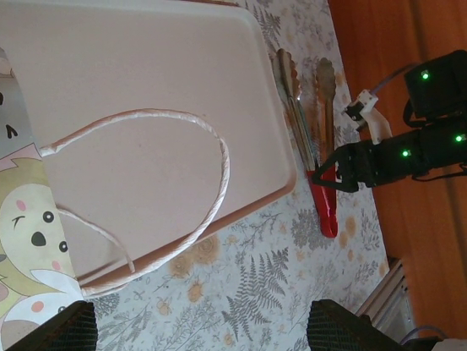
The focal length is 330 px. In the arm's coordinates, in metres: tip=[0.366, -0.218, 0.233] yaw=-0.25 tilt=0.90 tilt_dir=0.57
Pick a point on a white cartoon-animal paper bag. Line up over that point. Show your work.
White cartoon-animal paper bag: at (0, 276)
Going straight down, the gripper lands at: (80, 288)
Offset right in the image ≈ -0.037 m
Offset up in the image ≈ 0.008 m
Image right, in the arm's axes = (cos(yaw), sin(yaw)) = (cos(-0.25), sin(-0.25)) = (0.969, -0.247)
Image up, in the arm's axes = (-sin(yaw), cos(yaw)) = (0.247, 0.969)
Move = offset right × image right + offset up × image up = -0.037 × (0.969, -0.247) + 0.008 × (0.247, 0.969) = (-0.034, 0.017) m
New position = tip + move = (0.366, -0.218) + (-0.034, 0.017) = (0.332, -0.201) m
Distance to move = √((-0.034)² + 0.017²) = 0.038 m
Lined up already (within 0.02 m)? 0.038 ≥ 0.02, so no
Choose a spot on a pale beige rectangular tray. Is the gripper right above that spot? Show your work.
Pale beige rectangular tray: at (90, 59)
Going straight down, the gripper lands at: (80, 288)
Offset right in the image ≈ 0.045 m
Offset up in the image ≈ 0.203 m
Image right, in the arm's axes = (cos(yaw), sin(yaw)) = (cos(-0.25), sin(-0.25)) = (0.969, -0.247)
Image up, in the arm's axes = (-sin(yaw), cos(yaw)) = (0.247, 0.969)
Move = offset right × image right + offset up × image up = 0.045 × (0.969, -0.247) + 0.203 × (0.247, 0.969) = (0.094, 0.186) m
New position = tip + move = (0.366, -0.218) + (0.094, 0.186) = (0.460, -0.032) m
Distance to move = √(0.094² + 0.186²) = 0.208 m
Lined up (within 0.02 m)? 0.208 ≥ 0.02, so no
